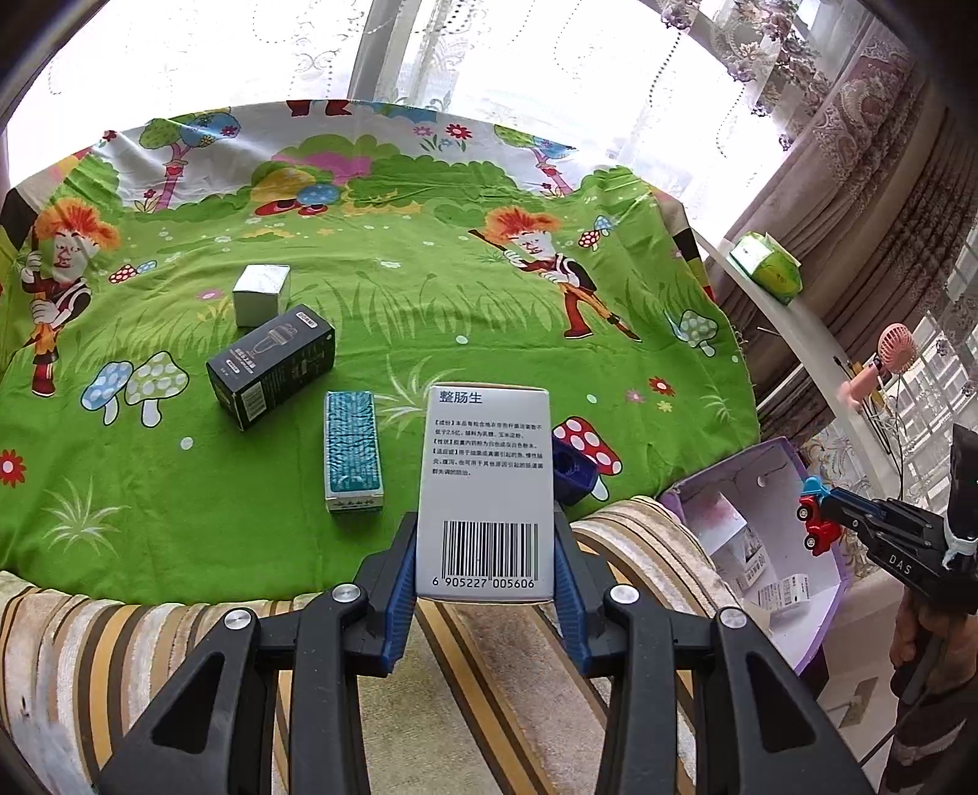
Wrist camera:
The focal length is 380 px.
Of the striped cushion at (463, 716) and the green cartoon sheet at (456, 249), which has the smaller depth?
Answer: the striped cushion
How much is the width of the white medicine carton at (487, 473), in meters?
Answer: 0.038 meters
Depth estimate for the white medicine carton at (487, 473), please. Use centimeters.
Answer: 10.9 centimeters
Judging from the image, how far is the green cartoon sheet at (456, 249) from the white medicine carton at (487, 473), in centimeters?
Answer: 37.6 centimeters
